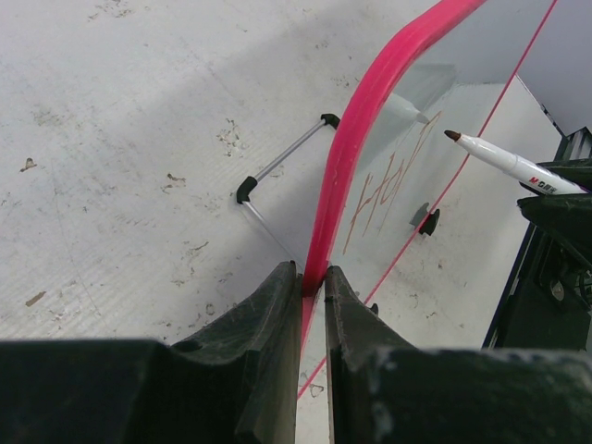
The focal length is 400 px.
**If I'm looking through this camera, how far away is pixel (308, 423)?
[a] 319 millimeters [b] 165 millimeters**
a

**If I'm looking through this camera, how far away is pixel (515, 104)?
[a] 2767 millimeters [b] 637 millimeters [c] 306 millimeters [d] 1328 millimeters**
b

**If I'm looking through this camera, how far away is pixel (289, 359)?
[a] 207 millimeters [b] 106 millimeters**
b

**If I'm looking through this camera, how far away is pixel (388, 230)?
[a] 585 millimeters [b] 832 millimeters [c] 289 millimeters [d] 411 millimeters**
d

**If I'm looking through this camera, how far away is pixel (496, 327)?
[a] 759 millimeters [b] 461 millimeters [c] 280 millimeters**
b

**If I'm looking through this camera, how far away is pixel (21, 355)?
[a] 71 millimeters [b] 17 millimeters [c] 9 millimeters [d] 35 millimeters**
d

